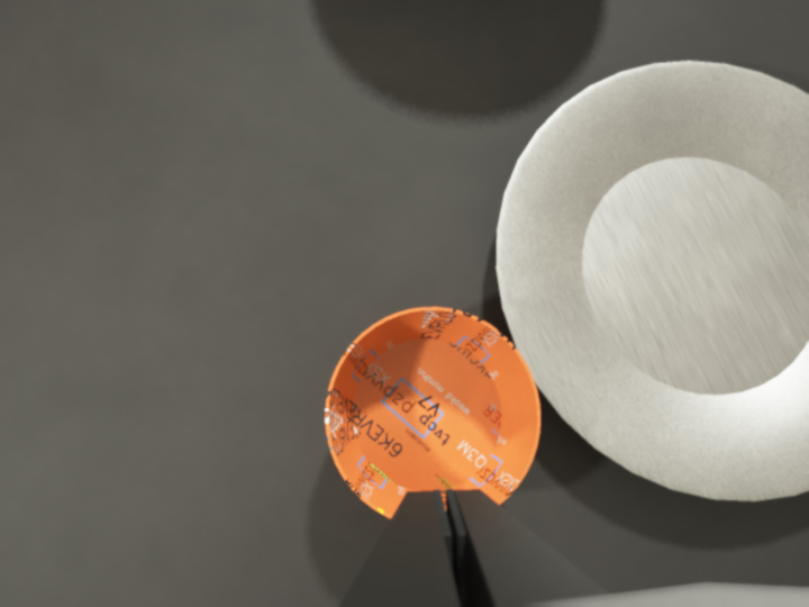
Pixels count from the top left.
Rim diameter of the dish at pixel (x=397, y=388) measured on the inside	80 millimetres
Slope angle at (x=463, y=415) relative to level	0 deg
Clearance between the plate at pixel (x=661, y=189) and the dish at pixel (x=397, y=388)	9 millimetres
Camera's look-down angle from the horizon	78 deg
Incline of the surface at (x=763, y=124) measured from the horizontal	16 deg
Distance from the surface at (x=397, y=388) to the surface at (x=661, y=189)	159 millimetres
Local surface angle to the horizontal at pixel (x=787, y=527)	0 deg
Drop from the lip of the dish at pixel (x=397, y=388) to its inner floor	26 millimetres
